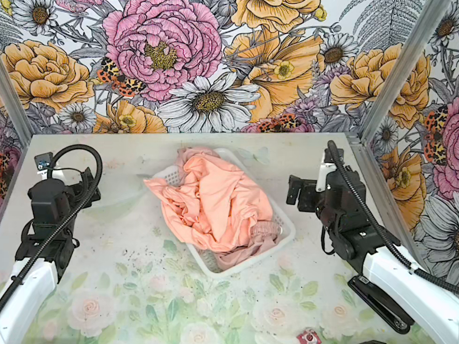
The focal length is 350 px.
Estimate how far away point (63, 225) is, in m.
0.565
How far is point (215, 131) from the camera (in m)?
1.283
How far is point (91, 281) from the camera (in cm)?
90.4
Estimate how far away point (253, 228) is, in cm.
85.7
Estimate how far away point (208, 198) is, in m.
0.914
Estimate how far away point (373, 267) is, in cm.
56.1
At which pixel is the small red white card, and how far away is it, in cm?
(309, 340), 76.5 cm
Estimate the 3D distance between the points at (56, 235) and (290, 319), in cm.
60.2
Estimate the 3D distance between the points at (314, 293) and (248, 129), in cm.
60.6
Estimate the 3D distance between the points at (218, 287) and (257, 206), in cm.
22.9
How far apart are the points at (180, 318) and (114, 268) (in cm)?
21.2
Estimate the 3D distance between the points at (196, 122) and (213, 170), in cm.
35.1
